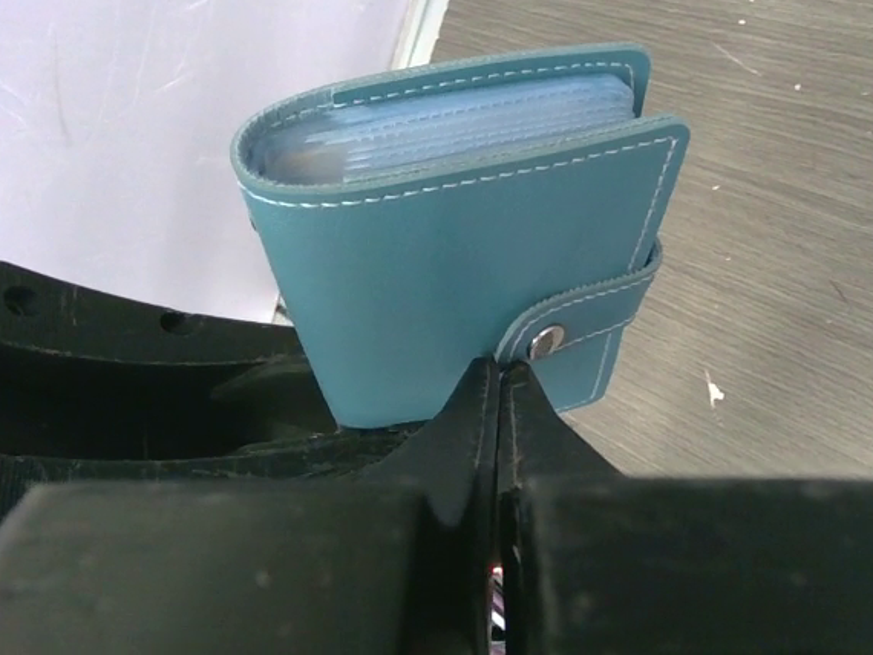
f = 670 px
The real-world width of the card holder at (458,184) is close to 7 cm.
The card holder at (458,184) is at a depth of 10 cm.
